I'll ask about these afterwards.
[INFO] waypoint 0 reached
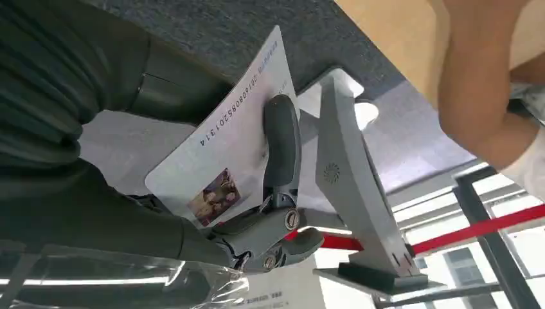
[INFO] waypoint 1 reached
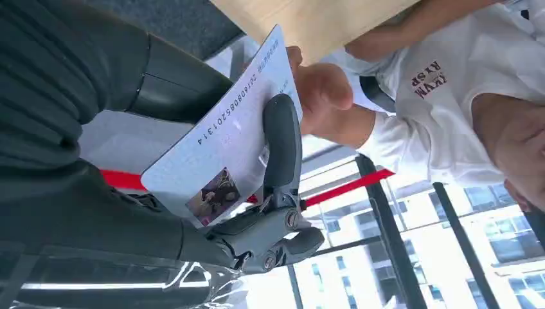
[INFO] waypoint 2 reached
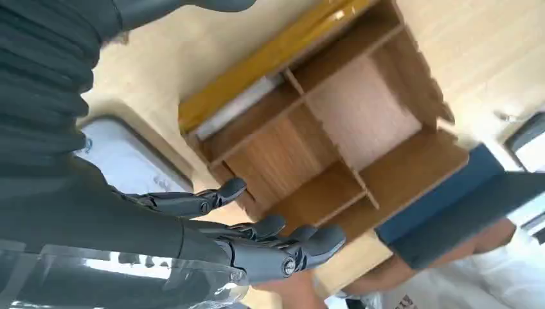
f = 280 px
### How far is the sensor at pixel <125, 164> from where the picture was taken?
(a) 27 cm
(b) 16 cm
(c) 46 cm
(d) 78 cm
(a)

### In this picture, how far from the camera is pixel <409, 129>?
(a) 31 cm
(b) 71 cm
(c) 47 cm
(a)

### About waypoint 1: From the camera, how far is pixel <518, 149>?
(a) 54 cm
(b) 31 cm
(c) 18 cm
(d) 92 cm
(a)

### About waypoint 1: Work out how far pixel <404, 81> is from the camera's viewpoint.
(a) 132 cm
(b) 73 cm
(b)

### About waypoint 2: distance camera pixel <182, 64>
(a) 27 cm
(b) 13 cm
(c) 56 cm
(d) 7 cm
(a)

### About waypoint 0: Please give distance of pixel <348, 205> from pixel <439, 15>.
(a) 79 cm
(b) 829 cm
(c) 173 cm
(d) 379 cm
(a)

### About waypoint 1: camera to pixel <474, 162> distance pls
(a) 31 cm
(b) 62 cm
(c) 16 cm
(b)

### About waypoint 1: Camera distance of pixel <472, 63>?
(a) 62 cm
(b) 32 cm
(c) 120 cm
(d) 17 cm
(a)

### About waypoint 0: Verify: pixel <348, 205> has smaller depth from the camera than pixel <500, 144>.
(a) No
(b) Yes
(a)

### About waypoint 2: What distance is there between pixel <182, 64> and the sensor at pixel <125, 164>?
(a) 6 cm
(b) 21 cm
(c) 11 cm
(c)

